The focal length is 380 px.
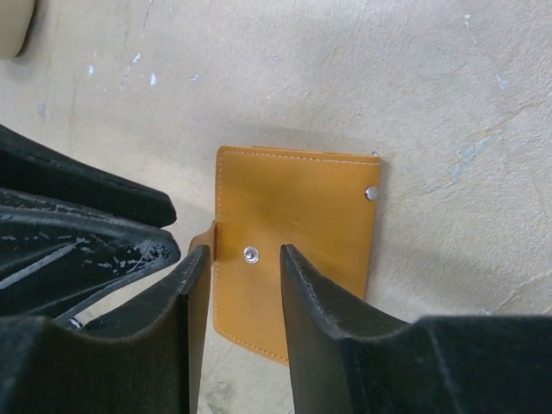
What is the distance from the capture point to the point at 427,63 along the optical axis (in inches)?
6.10

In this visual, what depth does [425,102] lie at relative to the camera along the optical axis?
0.516 ft

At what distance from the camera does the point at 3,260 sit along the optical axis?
11.3 centimetres

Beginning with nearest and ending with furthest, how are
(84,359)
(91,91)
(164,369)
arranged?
(84,359) < (164,369) < (91,91)

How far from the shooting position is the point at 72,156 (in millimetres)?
301

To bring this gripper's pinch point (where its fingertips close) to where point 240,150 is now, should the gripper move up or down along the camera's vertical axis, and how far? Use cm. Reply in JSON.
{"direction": "up", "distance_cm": 4.7}

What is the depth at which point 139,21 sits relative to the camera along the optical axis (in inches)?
9.35

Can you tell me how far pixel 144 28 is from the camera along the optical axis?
0.773 ft

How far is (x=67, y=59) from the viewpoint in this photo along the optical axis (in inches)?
11.25

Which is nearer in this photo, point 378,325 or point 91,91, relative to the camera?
point 378,325

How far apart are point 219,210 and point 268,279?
45mm

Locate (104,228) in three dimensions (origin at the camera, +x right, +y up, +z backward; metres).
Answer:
(-0.057, -0.007, -0.120)

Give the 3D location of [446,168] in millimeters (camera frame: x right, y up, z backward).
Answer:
(69, 15, -157)

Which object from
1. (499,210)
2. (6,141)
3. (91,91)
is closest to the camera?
(6,141)

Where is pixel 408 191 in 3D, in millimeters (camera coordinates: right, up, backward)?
(56, 7, -165)

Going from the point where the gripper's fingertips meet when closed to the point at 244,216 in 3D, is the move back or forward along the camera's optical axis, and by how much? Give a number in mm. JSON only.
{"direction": "forward", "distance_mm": 46}

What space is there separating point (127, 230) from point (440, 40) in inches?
5.46

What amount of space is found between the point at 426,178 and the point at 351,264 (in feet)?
0.163

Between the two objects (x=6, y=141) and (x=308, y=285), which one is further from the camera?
(x=6, y=141)

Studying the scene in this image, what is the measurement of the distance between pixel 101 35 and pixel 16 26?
3.95 inches

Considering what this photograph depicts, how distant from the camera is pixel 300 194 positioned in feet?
0.592

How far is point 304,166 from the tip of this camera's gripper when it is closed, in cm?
5.3

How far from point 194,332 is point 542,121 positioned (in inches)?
5.43

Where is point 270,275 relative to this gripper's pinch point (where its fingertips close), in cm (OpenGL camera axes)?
(1.0, -1.8, -4.5)

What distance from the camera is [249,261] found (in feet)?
0.647

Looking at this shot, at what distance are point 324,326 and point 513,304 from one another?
0.383 ft

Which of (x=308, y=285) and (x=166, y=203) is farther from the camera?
(x=166, y=203)
